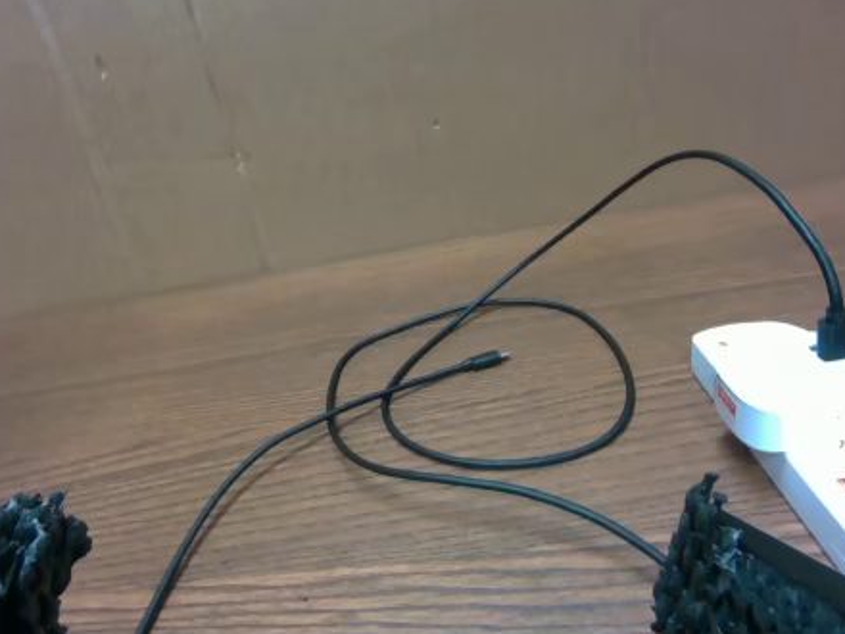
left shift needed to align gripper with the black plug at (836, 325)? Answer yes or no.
No
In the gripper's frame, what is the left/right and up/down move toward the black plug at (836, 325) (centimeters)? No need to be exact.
Right: 20 centimeters, then down: 5 centimeters.
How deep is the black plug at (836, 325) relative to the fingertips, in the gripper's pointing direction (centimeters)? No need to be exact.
17 centimeters.
